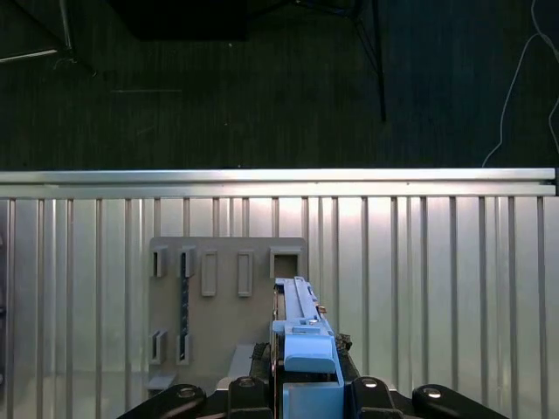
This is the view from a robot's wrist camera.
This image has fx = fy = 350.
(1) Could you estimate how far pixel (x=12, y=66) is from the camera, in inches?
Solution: 50.4 in
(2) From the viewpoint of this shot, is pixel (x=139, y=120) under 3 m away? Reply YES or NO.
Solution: YES
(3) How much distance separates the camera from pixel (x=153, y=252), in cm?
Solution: 43.0 cm
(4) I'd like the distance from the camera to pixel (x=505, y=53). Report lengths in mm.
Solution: 1298 mm
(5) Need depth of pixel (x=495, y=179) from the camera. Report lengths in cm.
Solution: 46.4 cm
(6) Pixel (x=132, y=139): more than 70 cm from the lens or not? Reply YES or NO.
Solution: YES
